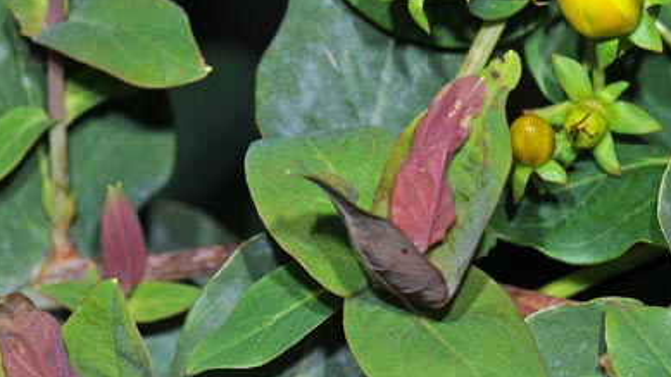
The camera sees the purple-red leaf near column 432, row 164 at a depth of 26.8 centimetres.
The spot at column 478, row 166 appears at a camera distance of 27.0 centimetres.
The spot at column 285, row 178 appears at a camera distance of 28.0 centimetres.
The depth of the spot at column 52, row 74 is 32.9 centimetres.
